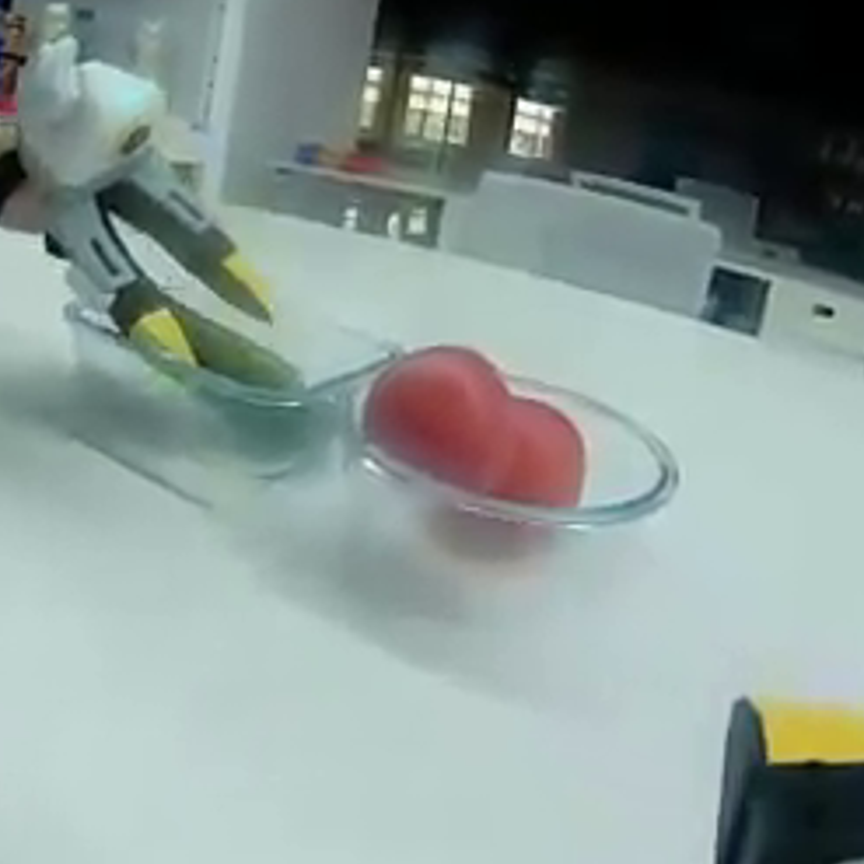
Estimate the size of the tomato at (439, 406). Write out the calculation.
True span ≈ 5.8 cm
Edge pixels: (384, 379), (509, 441)
Span in pixels = √((509 − 384)² + (441 − 379)²) = 140 px
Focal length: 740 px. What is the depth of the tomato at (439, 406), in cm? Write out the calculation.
Distance = focal length × true span ÷ span in pixels = 740 × 5.8 ÷ 140 = 30.7 cm
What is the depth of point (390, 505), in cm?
39.0
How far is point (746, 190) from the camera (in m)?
3.34
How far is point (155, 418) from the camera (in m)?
0.44
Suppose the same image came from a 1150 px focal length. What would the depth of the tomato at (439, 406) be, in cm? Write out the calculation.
Distance = focal length × true span ÷ span in pixels = 1150 × 5.8 ÷ 140 = 47.6 cm
